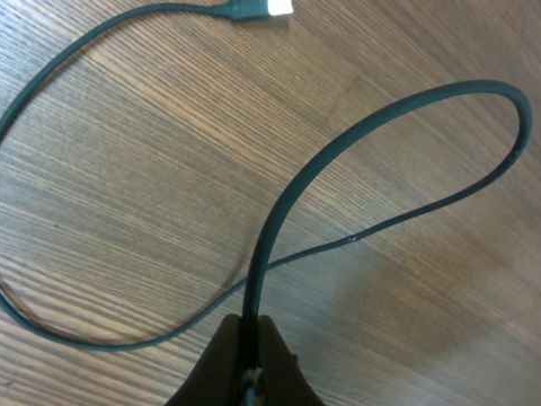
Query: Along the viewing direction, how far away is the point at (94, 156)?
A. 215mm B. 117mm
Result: A
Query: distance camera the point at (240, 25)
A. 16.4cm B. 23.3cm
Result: B
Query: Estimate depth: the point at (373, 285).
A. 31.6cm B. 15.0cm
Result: A
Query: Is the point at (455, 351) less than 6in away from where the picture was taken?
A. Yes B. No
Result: B
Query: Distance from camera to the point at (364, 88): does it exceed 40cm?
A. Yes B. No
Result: B
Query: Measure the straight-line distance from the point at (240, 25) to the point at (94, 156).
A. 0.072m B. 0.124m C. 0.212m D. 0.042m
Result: B
